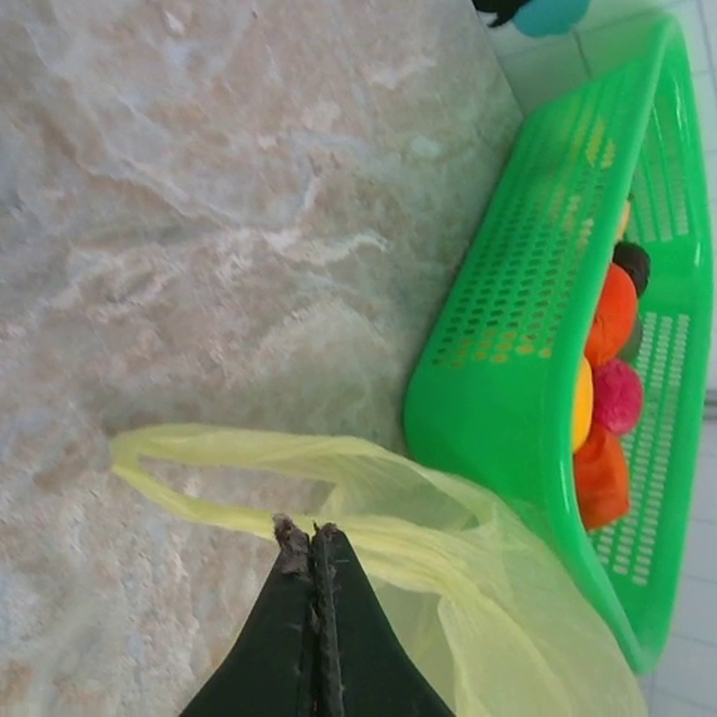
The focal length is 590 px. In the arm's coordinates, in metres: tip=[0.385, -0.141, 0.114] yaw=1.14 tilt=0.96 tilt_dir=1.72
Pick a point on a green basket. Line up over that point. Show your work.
Green basket: pixel (489, 404)
Going straight down, the gripper lands at: (20, 476)
Offset right in the picture ≈ 0.181 m
Offset up in the picture ≈ 0.012 m
Picture right, in the arm's axes = (cos(yaw), sin(yaw)) = (cos(1.14), sin(1.14)) = (0.418, 0.909)
Picture up, in the arm's axes = (-sin(yaw), cos(yaw)) = (-0.909, 0.418)
Move = offset right × picture right + offset up × picture up = 0.181 × (0.418, 0.909) + 0.012 × (-0.909, 0.418) = (0.065, 0.170) m
Goal = tip + move = (0.385, -0.141) + (0.065, 0.170) = (0.450, 0.029) m
Distance to move = √(0.065² + 0.170²) = 0.182 m
Lined up already (within 0.02 m)? 0.182 ≥ 0.02, so no
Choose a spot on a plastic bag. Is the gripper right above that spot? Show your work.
Plastic bag: pixel (489, 613)
Going straight down, the gripper lands at: (20, 476)
Offset right in the picture ≈ 0.144 m
Offset up in the picture ≈ -0.066 m
Picture right, in the arm's axes = (cos(yaw), sin(yaw)) = (cos(1.14), sin(1.14)) = (0.418, 0.909)
Picture up, in the arm's axes = (-sin(yaw), cos(yaw)) = (-0.909, 0.418)
Move = offset right × picture right + offset up × picture up = 0.144 × (0.418, 0.909) + (-0.066) × (-0.909, 0.418) = (0.120, 0.103) m
Goal = tip + move = (0.385, -0.141) + (0.120, 0.103) = (0.505, -0.038) m
Distance to move = √(0.120² + 0.103²) = 0.158 m
Lined up (within 0.02 m)? 0.158 ≥ 0.02, so no
